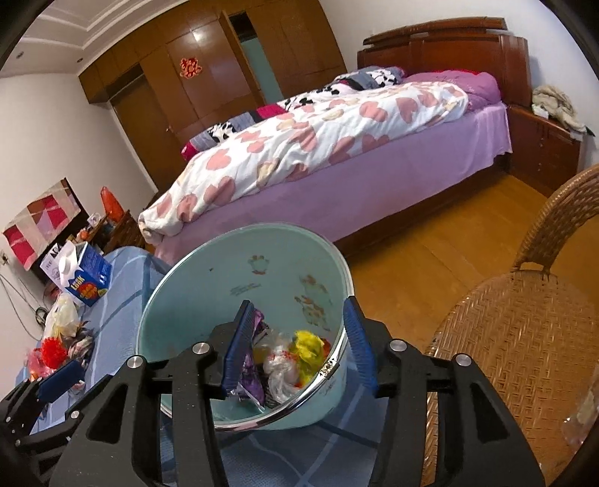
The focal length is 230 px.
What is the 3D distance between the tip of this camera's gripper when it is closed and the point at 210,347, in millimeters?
64

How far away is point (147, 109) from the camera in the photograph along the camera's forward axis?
265.7cm

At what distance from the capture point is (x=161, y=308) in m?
0.225

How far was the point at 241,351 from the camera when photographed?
3.25 inches

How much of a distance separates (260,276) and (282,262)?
4.3cm

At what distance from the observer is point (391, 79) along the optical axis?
129.2cm

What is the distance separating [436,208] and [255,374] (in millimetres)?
1117

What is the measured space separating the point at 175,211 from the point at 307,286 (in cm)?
59.9

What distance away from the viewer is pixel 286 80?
266.6cm

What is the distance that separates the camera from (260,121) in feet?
4.552

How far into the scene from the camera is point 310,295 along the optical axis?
303 millimetres

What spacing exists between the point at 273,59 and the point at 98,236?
9.911 feet

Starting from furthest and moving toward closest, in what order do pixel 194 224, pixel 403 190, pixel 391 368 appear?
pixel 403 190 > pixel 194 224 > pixel 391 368

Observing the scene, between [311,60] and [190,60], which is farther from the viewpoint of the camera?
[311,60]

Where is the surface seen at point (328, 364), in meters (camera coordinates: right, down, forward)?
(0.019, 0.071, 0.125)

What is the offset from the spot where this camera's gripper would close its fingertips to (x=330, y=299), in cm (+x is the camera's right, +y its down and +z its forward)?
(3.8, 2.5, 13.1)

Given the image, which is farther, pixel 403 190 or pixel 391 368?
pixel 403 190

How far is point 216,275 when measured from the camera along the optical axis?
0.291 metres

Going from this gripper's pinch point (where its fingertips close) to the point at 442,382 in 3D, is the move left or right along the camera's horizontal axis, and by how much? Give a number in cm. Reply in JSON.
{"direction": "right", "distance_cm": 4.9}

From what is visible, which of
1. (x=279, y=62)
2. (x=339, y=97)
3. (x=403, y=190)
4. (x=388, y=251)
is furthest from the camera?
(x=279, y=62)

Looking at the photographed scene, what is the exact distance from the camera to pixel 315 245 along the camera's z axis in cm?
22.4

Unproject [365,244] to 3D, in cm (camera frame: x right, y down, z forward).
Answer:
(31.0, -0.7, 100.0)

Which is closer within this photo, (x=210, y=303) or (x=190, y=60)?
(x=210, y=303)

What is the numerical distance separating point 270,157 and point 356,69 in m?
3.044

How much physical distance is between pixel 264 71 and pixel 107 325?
3413 millimetres

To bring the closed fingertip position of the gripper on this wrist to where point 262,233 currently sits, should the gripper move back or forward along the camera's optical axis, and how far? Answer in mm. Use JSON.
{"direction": "forward", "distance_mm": 141}

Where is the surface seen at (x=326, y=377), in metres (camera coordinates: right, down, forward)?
(0.018, 0.078, 0.120)
